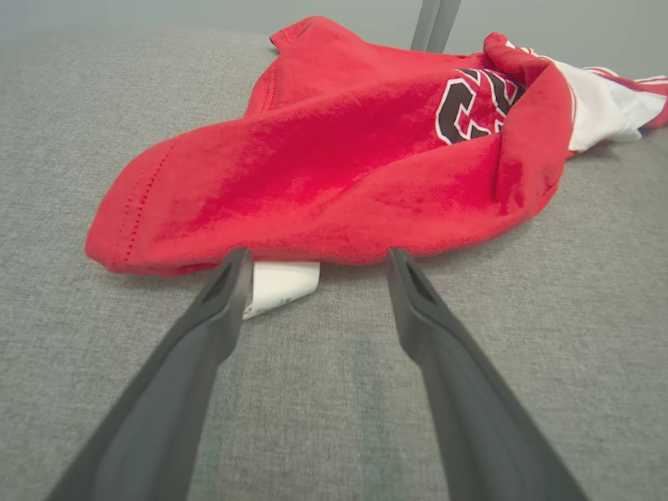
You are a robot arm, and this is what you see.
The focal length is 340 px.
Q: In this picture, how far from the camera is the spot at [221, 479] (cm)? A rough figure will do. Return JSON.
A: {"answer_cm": 10}
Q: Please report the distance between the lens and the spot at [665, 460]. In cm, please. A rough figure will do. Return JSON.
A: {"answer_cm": 13}
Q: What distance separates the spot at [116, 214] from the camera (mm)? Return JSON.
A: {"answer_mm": 119}
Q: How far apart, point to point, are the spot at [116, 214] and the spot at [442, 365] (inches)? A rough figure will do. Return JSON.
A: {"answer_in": 5}
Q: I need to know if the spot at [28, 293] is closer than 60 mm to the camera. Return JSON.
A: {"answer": false}
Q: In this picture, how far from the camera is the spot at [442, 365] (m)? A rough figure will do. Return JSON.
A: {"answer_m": 0.07}
